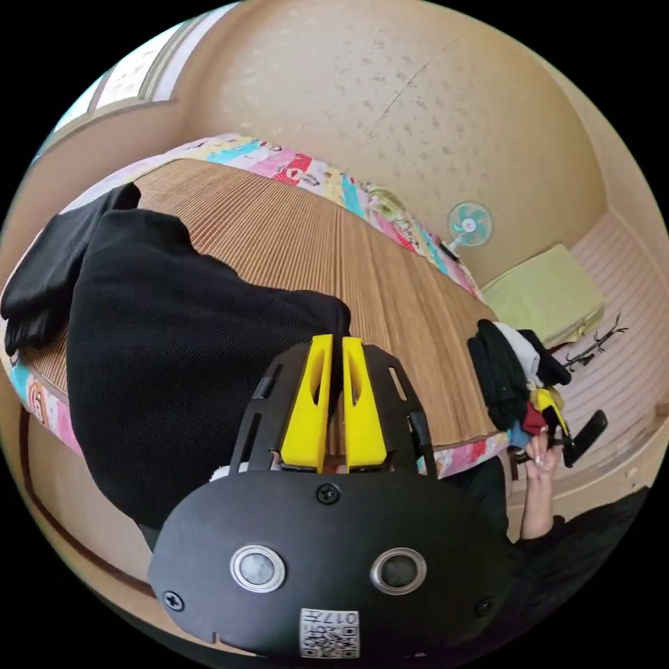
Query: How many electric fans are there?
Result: One
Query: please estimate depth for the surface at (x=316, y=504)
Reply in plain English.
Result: From the look of it, the surface at (x=316, y=504) is 4.4 cm from the camera.
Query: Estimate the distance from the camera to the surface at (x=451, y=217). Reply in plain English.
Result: Seen from the camera, the surface at (x=451, y=217) lies at a depth of 122.5 cm.
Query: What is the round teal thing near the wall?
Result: It is an electric fan.
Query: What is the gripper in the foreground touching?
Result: Black fabric
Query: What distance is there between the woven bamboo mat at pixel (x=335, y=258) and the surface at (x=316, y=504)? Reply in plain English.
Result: The woven bamboo mat at pixel (x=335, y=258) and the surface at (x=316, y=504) sit about 53.9 cm from each other.
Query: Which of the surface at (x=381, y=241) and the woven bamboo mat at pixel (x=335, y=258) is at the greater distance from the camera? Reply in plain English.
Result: Comparing the surface at (x=381, y=241) with the woven bamboo mat at pixel (x=335, y=258), the object at greater depth is the surface at (x=381, y=241).
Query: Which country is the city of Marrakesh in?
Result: Morocco
